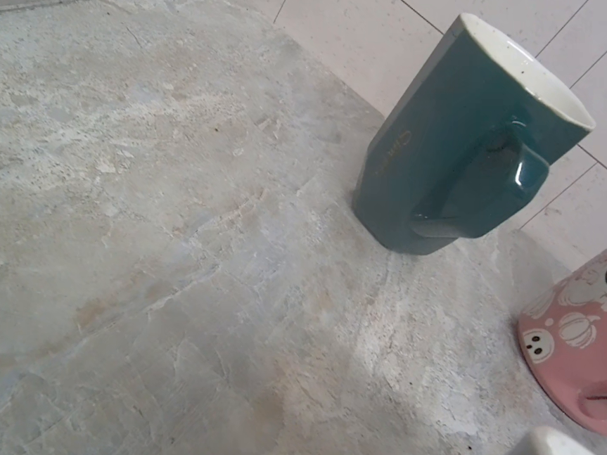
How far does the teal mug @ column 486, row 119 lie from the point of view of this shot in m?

0.222 metres.

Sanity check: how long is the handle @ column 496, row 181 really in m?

0.061 metres.

